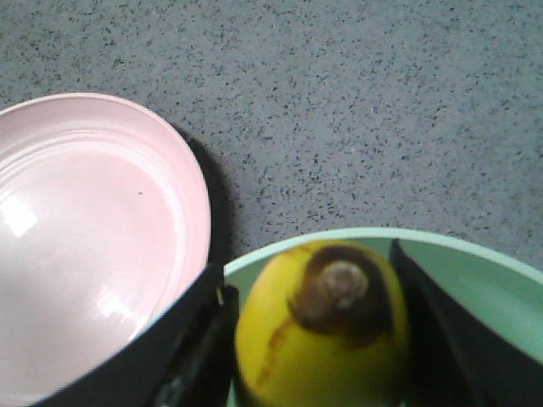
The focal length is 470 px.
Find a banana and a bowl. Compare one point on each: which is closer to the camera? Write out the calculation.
Banana: at (321, 340), depth: about 7.7 cm
Bowl: at (104, 200), depth: about 28.2 cm
Comparison: 7.7 < 28.2
Closer to the camera: banana
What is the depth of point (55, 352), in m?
0.247
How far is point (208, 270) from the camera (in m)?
0.104
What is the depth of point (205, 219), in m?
0.246
